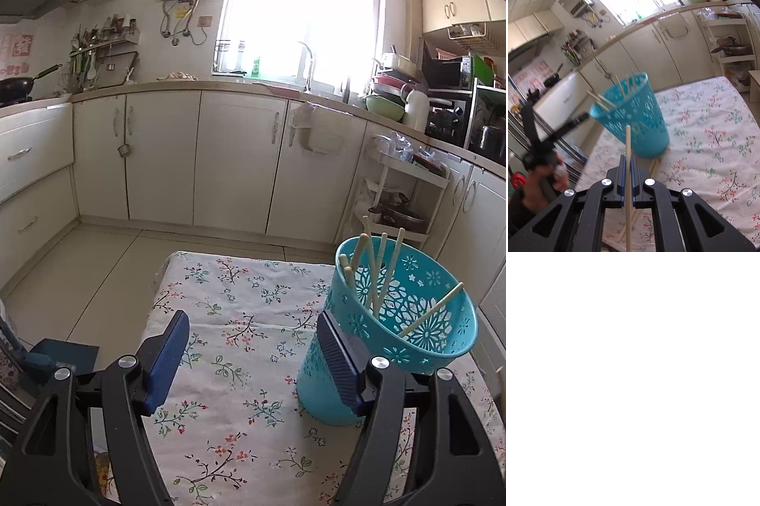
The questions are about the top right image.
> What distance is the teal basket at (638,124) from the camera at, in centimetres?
Around 20.0 centimetres.
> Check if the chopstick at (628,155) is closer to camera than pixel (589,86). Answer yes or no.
Yes.
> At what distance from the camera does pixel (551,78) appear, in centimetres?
It's 121.0 centimetres away.
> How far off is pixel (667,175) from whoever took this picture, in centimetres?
The depth is 21.6 centimetres.
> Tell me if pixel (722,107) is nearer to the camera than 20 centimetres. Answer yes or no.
No.
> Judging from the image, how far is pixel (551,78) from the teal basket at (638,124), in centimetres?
About 161.7 centimetres, straight-line.
